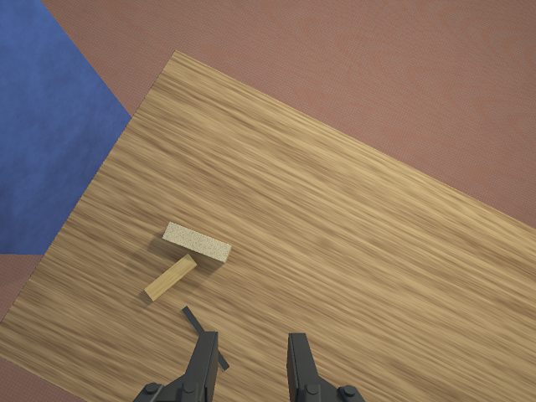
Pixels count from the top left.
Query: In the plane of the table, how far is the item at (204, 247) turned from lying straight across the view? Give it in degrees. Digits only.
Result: 21
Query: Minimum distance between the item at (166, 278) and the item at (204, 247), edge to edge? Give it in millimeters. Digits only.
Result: 7
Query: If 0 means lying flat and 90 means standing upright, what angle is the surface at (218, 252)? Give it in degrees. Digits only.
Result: 0
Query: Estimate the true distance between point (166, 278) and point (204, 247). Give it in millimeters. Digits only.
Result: 72
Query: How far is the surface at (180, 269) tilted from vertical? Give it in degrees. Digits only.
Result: 90
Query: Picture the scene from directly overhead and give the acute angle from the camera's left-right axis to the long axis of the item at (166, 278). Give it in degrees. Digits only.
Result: 41
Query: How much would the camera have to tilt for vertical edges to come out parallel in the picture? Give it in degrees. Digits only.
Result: 79
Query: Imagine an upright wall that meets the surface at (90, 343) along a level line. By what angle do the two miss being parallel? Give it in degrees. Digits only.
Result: 90
